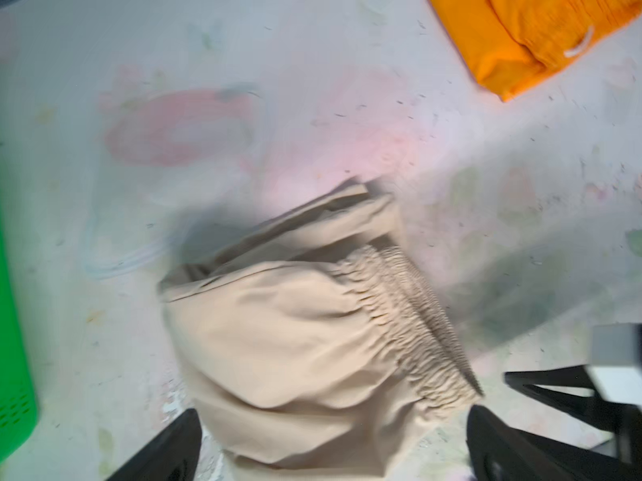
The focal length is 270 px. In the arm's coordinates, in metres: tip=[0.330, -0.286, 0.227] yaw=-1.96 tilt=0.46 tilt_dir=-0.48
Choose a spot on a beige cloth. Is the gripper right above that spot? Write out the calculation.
Beige cloth: at (325, 368)
Going straight down, the gripper lands at: (323, 322)
Error right in the picture ≈ 0.002 m
Error up in the picture ≈ -0.041 m
Picture right, in the arm's axes = (cos(yaw), sin(yaw)) = (cos(-1.96), sin(-1.96)) = (-0.379, -0.925)
Picture up, in the arm's axes = (-sin(yaw), cos(yaw)) = (0.925, -0.379)
Move = error right × picture right + error up × picture up = 0.002 × (-0.379, -0.925) + (-0.041) × (0.925, -0.379) = (-0.039, 0.014) m
New position = tip + move = (0.330, -0.286) + (-0.039, 0.014) = (0.291, -0.272) m
Length of the move = √((-0.039)² + 0.014²) = 0.041 m
Lined up (within 0.02 m)? 0.041 ≥ 0.02, so no
